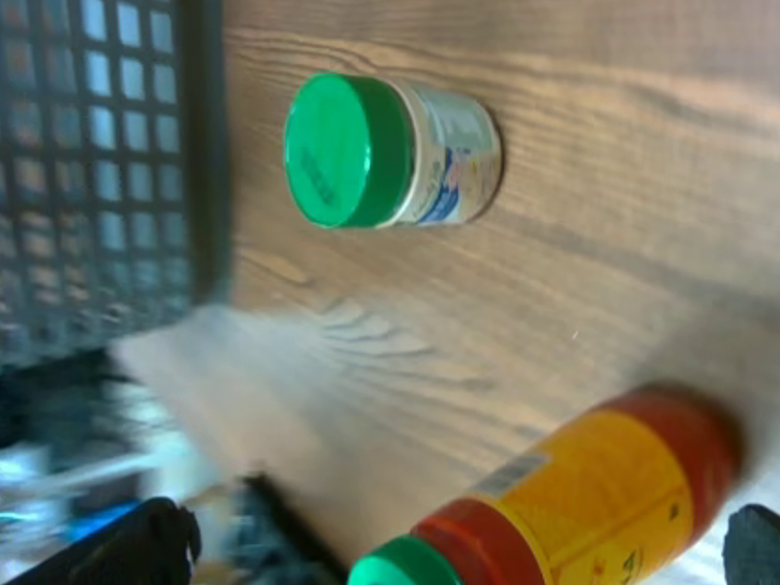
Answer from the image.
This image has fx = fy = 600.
> Is the gripper to the left or right of the bottle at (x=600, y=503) in the image?
A. left B. right
A.
> Is the gripper located left or right of the jar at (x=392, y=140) in the camera view?
A. left B. right
B.
> If you use the green cap at (x=348, y=129) as a reference, is the bottle on the left or the right in the photo?
A. left B. right
B.
> Would the gripper fingertips undershoot the green cap at (x=348, y=129) given a forward move of 0.3 metres?
A. Yes B. No
B.
